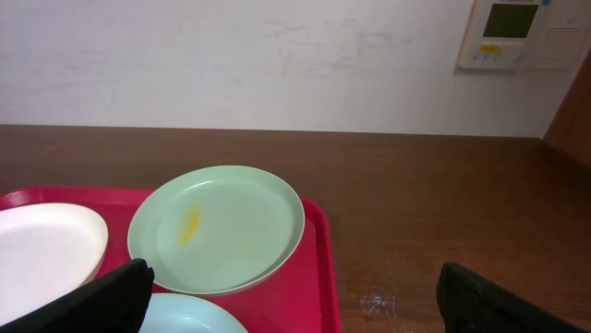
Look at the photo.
- Image-space vertical direction needed to move the white plate at pixel (54, 234) onto the red tray at pixel (290, 304): up or down?
- down
- From this view, does the green plate at pixel (210, 259) appear wider than 0.4 meters?
- no
- Which way, left or right, should the white plate at pixel (54, 234) be dragged across the image to reach the green plate at pixel (210, 259)?
- right
- Please say whether the red tray at pixel (290, 304) appears left or right of the white plate at pixel (54, 234) in the photo.
- right
